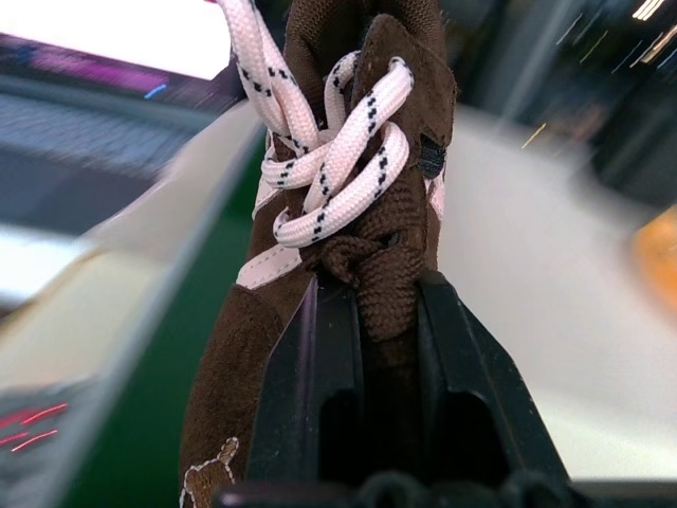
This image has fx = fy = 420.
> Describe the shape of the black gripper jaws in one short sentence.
They are two angular fingers that narrow towards their tips.
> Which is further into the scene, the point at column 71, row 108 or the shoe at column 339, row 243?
The point at column 71, row 108
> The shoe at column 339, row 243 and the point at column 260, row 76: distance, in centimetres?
3.6 cm
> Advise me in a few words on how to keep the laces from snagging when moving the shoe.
Keep the loops clear of the jaws.
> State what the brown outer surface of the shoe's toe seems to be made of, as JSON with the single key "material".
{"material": "suede"}
